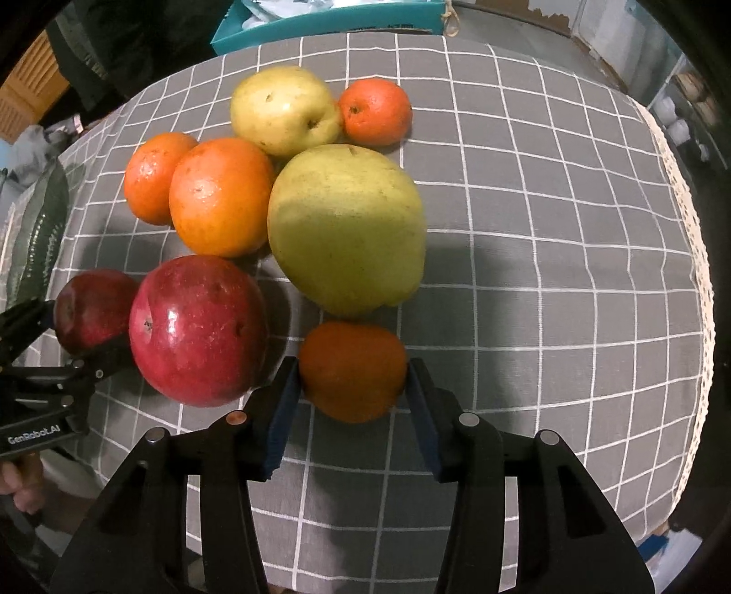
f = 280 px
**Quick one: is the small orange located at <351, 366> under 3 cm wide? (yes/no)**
No.

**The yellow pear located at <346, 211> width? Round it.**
For the yellow pear located at <346, 211>, the width is 6 cm.

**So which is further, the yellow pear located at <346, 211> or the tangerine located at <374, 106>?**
From the camera's viewpoint, the farther of the yellow pear located at <346, 211> and the tangerine located at <374, 106> is the tangerine.

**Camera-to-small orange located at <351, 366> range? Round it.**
The camera's distance to the small orange located at <351, 366> comes out to 10 cm.

